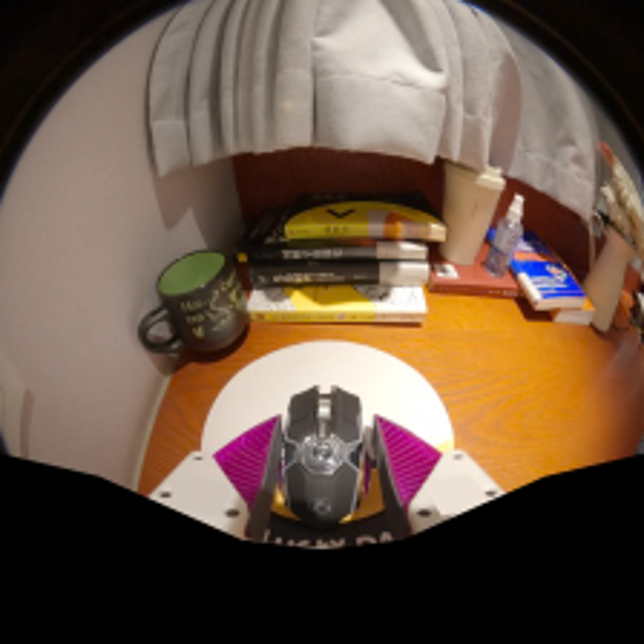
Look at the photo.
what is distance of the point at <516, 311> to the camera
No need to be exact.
About 30 centimetres from the camera.
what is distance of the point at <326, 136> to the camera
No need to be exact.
About 16 centimetres from the camera.
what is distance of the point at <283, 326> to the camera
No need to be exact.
About 30 centimetres from the camera.
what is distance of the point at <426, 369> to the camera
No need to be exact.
About 25 centimetres from the camera.
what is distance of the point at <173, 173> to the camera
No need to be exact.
About 22 centimetres from the camera.
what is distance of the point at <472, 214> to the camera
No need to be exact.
About 27 centimetres from the camera.
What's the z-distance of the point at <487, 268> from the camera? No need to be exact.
Roughly 32 centimetres.
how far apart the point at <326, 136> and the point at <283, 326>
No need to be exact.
About 21 centimetres, straight-line.
